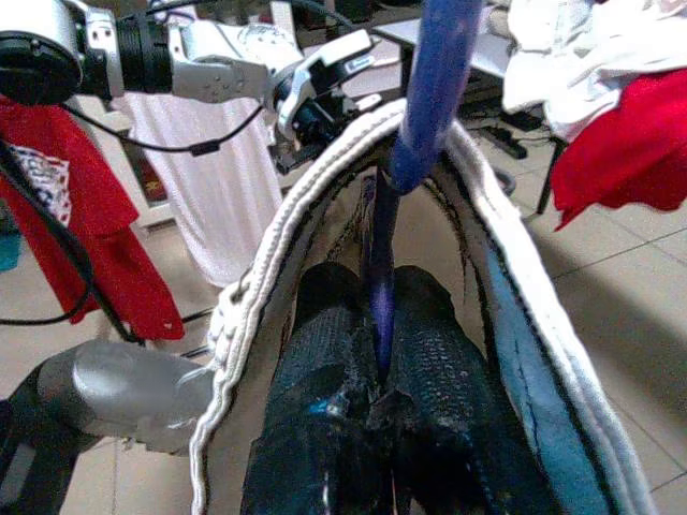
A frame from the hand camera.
Camera-to-waistband at pixel (279,258) range (centimetres)? Leave out the unit.
7.7
Please compute the straight-line distance between the point at (470,347) and the waistband at pixel (279,258). In centimetres, please. Leave out the unit.
3.6
How far does the point at (546,352) sit from the point at (221,452) (centimetres)? Leave out the unit.
6.8
What distance separates the point at (242,219) from the point at (615,18) (centimetres)? Leave out the unit.
80.6
In this photo, does the point at (546,352) lie less than 5 centimetres from the point the shot was taken from?
No.
The point at (330,348) — depth (centimetres)? Leave out the unit.
6.5
